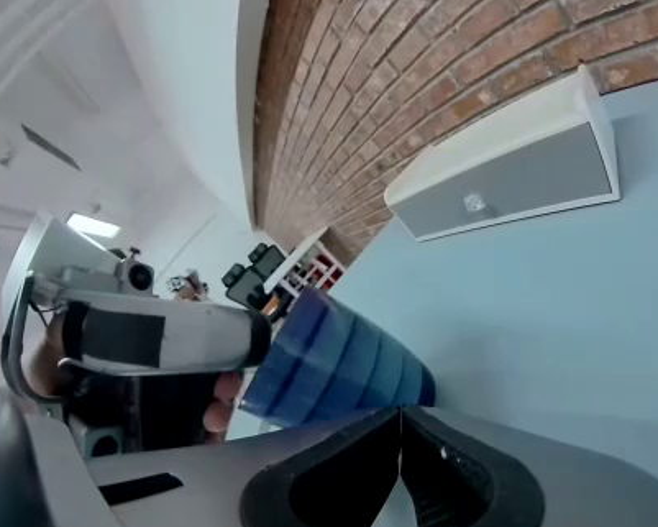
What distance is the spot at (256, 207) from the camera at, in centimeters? The range from the camera to the spot at (256, 207) is 313 centimeters.
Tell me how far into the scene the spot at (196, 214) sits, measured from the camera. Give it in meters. The spot at (196, 214) sits 4.28 meters from the camera.
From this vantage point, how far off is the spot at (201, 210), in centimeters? Relative to the camera, the spot at (201, 210) sits at a depth of 428 centimeters.
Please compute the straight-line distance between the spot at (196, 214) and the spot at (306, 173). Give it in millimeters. From the spot at (196, 214) to the spot at (306, 173) it is 3670 millimeters.
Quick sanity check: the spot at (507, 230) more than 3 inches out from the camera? Yes.
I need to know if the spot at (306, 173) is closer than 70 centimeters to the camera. No.
